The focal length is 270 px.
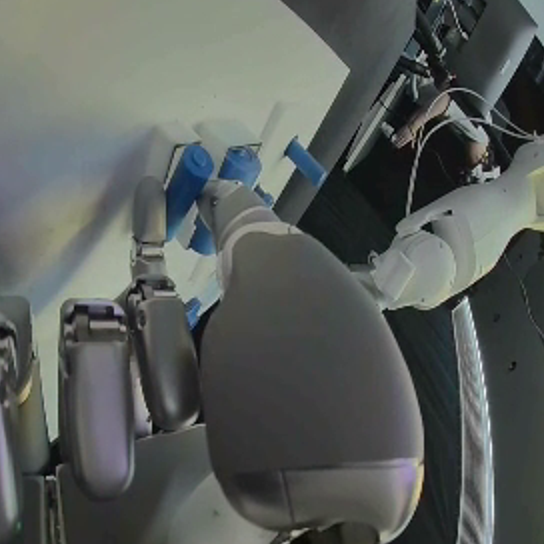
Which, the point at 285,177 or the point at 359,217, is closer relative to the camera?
the point at 285,177

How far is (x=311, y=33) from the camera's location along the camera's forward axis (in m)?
0.165

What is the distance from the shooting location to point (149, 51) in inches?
3.02

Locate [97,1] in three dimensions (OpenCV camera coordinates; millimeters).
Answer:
(-44, -63, 50)

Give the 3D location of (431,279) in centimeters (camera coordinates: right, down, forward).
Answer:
(21.9, 0.7, 34.9)

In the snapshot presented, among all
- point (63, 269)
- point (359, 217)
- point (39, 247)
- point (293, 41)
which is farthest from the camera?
point (359, 217)

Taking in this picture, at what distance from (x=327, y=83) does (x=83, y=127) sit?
24.3cm

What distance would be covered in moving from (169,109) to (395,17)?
41.4 cm

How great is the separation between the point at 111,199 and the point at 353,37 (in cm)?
26.7

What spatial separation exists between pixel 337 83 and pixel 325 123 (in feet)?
0.224

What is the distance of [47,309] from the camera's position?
0.105 metres

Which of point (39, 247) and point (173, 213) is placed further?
point (173, 213)

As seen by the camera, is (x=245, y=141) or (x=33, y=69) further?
(x=245, y=141)

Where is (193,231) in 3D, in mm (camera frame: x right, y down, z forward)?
(-47, -20, 157)

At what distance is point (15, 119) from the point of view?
1.87 inches

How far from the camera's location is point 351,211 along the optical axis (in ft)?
7.224

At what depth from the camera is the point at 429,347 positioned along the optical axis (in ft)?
6.541

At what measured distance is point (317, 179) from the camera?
0.245 metres

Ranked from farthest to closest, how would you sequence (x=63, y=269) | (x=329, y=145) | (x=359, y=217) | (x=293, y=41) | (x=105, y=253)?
(x=359, y=217)
(x=329, y=145)
(x=293, y=41)
(x=105, y=253)
(x=63, y=269)

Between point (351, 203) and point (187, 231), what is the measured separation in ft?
7.486

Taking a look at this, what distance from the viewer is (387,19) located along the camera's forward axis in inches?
11.93

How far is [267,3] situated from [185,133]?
0.228 feet

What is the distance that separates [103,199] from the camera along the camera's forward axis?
100mm
